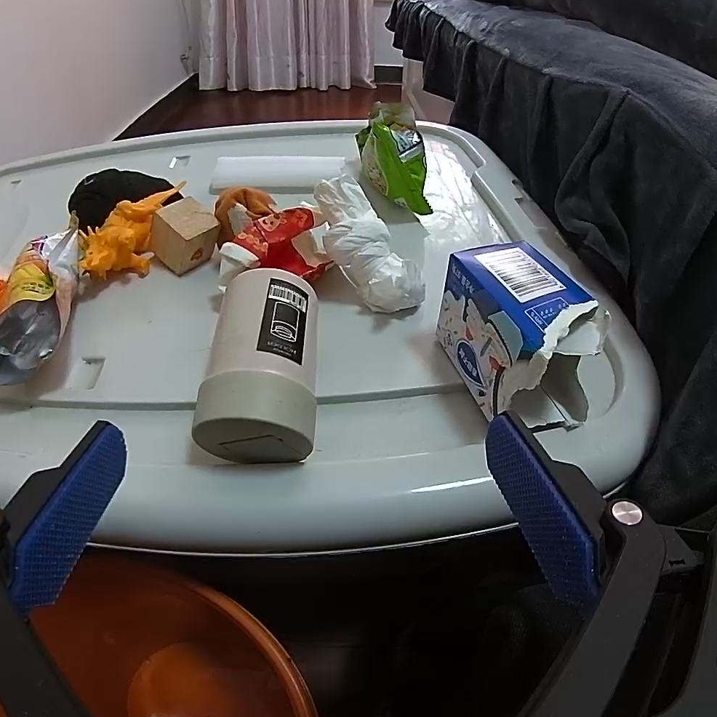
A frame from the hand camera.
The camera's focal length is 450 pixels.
### For which would a laser rangefinder at the camera measure a shorter light flight time: the white foam block at (x=280, y=172) or the beige canister?
the beige canister

### Which direction, left or right, in the image should the white foam block at (x=280, y=172) be carried to place it onto the green wrapper?
right

### In a mirror-image copy of this photo, is the green wrapper to the right or left of the grey plastic lid?
left

### Which border of the frame, left or right, lies nearest the yellow toy dinosaur?
left

### Were the yellow toy dinosaur swapped with the beige canister, would the yellow toy dinosaur move toward the left side of the frame?
no

### Suppose we store range-from-camera for the grey plastic lid and the white foam block at (x=280, y=172). Which gets the maximum of the two ranges, the grey plastic lid or the white foam block at (x=280, y=172)?
the white foam block

